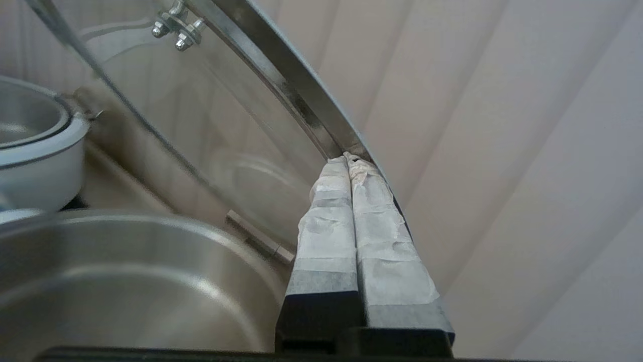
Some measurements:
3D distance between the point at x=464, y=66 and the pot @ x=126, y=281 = 421 mm.
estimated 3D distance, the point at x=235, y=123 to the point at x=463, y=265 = 317 mm.
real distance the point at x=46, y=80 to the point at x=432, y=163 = 836 mm.
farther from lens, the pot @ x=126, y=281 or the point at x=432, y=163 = The pot @ x=126, y=281.
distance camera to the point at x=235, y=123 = 423 mm.
